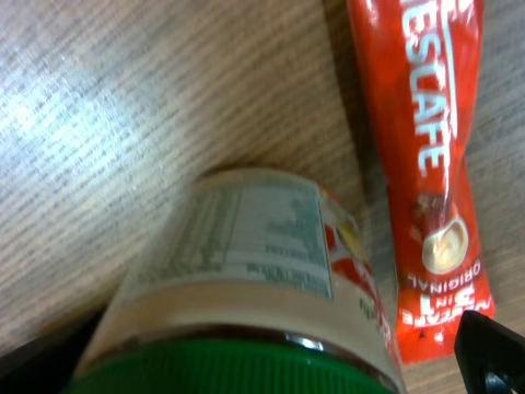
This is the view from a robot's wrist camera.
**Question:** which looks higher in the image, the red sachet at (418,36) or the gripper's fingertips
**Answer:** The red sachet at (418,36)

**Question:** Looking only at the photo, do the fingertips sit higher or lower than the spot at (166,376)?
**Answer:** Higher

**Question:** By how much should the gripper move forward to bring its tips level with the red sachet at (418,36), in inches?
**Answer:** About 0.5 inches

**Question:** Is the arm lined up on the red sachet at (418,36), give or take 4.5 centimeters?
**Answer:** No

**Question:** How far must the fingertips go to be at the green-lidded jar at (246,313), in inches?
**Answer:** About 1.5 inches

